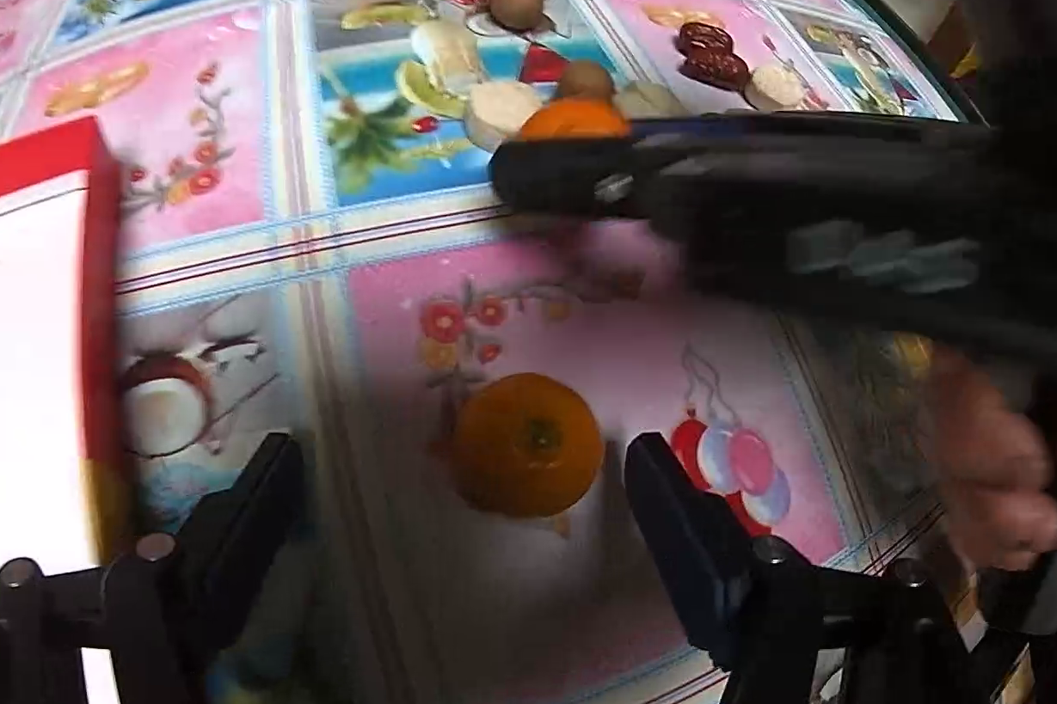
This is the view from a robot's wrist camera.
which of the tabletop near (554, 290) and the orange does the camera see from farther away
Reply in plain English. The tabletop is further away.
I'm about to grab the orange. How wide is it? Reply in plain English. Around 3.2 centimeters across.
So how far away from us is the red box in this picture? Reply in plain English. Somewhere near 11.4 centimeters.
